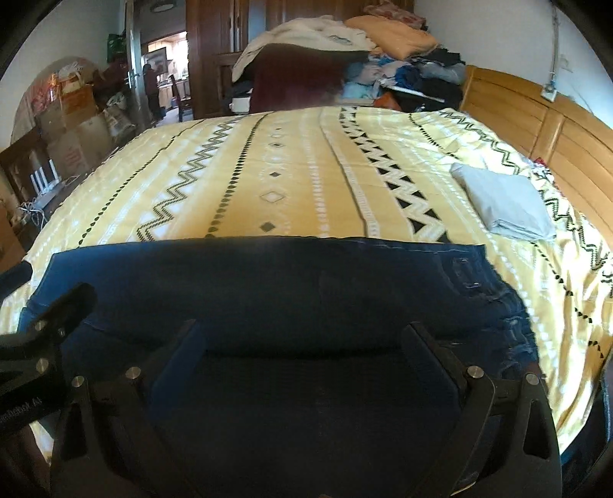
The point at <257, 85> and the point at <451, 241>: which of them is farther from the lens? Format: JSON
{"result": "point at <257, 85>"}

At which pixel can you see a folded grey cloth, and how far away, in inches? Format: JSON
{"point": [502, 203], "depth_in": 15.0}

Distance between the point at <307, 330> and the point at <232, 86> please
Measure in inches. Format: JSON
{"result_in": 71.4}

